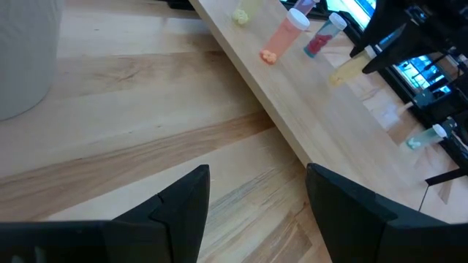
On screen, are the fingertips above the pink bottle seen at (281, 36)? No.
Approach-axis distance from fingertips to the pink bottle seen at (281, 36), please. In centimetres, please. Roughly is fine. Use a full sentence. The remaining forward travel before the fingers are even with the pink bottle seen at (281, 36) is 20 centimeters.
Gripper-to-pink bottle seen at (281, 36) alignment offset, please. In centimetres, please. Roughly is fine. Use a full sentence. In its own frame, the gripper should go toward the pink bottle seen at (281, 36) by 4 centimeters to the right and 7 centimeters up.
